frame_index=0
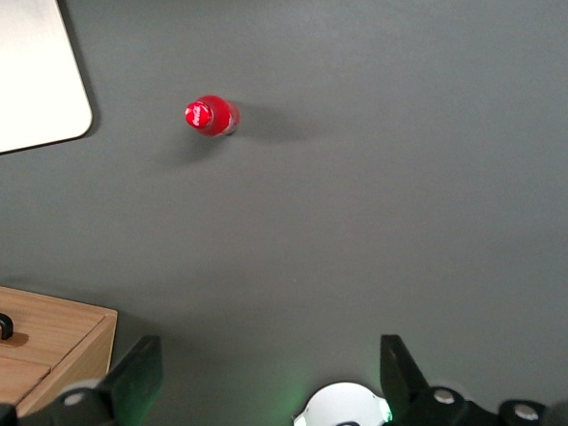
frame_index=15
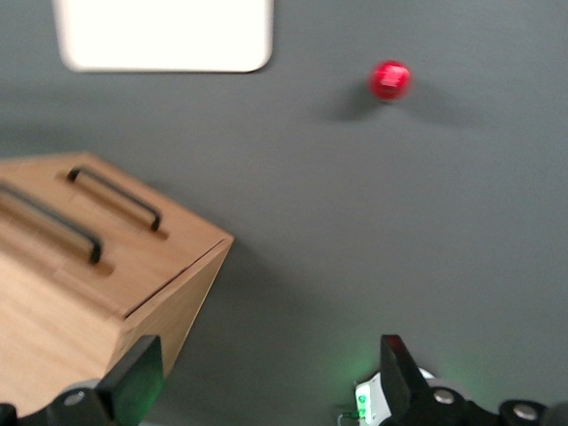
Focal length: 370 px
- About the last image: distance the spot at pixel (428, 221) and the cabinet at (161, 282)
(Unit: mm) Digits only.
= 442
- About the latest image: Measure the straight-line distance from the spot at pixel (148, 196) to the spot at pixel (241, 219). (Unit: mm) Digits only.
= 176
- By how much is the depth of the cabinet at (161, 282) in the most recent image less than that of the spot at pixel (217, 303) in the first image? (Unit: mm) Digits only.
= 174
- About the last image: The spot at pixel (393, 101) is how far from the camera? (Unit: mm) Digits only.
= 600
